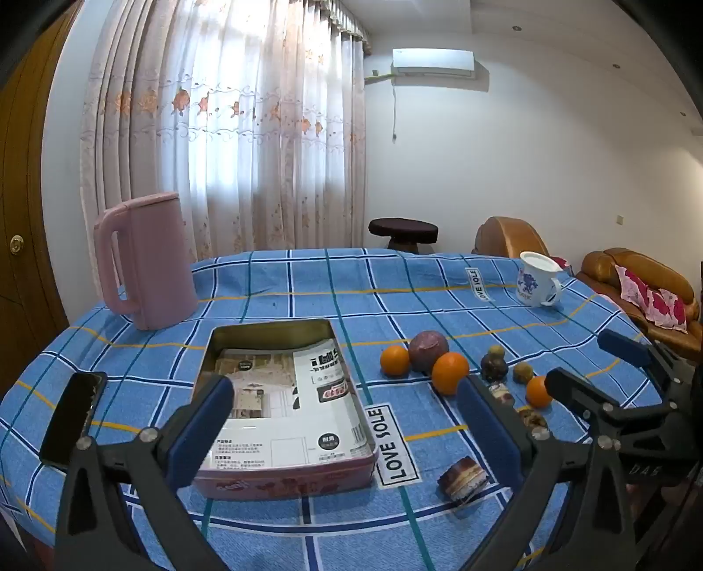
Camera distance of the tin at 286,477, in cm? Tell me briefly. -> Looking through the camera, the tin at 286,477 is about 15.2 cm away.
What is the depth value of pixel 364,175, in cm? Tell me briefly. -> The distance from the camera to pixel 364,175 is 239.1 cm.
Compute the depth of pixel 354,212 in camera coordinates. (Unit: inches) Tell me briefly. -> Pixel 354,212 has a depth from the camera of 96.6 in.
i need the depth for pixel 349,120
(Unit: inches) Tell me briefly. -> Pixel 349,120 sits 78.3 in from the camera.
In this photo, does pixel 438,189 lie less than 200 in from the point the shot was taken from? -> yep
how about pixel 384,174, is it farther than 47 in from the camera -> yep
